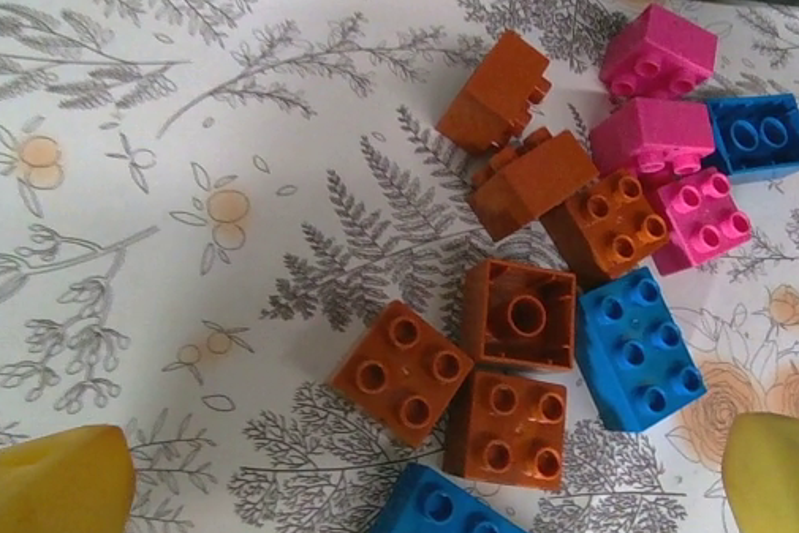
Question: To reach the blue brick @ (636, 366), does the blocky orange-brown lego @ (404, 370) need to go left or right, judging by the image?
Answer: right

Question: Would a 8.4 inches forward shift leave the gripper's fingertips beyond the blue brick @ (636, 366)? (yes/no)
Answer: yes

